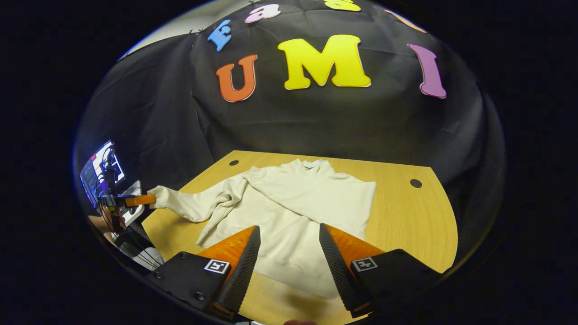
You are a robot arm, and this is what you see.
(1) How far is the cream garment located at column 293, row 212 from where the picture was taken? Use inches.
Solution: 16.1 in
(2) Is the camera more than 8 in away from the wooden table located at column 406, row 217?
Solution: Yes
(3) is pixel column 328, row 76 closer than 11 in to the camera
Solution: No
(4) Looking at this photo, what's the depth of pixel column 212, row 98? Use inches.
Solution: 29.1 in
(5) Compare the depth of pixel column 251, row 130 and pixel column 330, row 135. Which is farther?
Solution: Pixel column 251, row 130
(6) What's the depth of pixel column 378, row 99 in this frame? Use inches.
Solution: 17.3 in
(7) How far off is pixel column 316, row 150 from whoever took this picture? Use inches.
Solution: 27.6 in
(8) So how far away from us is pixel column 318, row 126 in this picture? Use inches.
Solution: 24.5 in
